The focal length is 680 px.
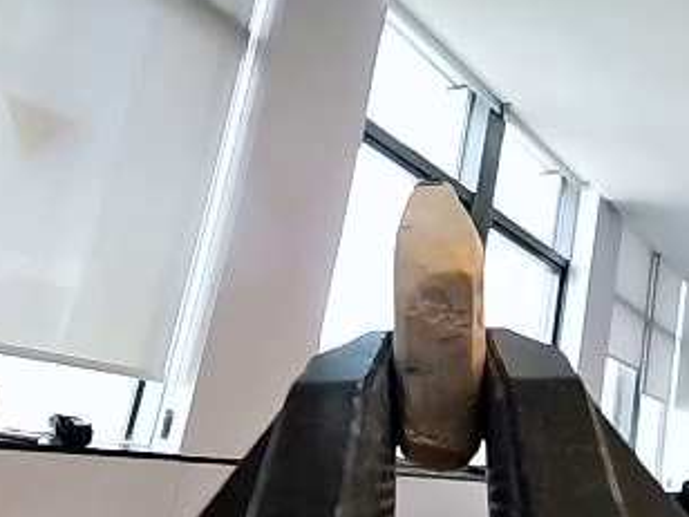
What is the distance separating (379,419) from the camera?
8.1 centimetres

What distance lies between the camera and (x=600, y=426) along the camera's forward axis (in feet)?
0.22

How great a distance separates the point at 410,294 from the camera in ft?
0.28

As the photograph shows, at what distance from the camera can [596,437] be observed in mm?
64

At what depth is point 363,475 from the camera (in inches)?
2.67

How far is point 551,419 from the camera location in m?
0.07
